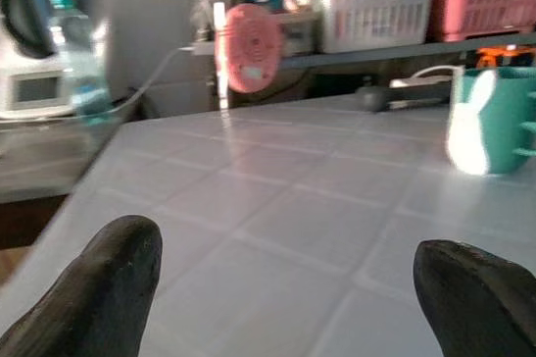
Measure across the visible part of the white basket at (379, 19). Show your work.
Actual size ≈ 22.0 cm
Opposite edges: (323, 19), (428, 19)
Apparent size = 428 - 323 = 105 px
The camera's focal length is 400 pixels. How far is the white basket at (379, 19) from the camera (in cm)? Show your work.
Depth = focal length × actual size / apparent size = 400 × 22.0 / 105 = 83.8 cm
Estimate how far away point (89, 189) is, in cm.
45.9
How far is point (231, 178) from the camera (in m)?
0.450
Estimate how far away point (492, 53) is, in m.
0.656
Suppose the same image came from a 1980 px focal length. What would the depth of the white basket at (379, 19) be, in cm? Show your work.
Depth = focal length × actual size / apparent size = 1980 × 22.0 / 105 = 414.9 cm
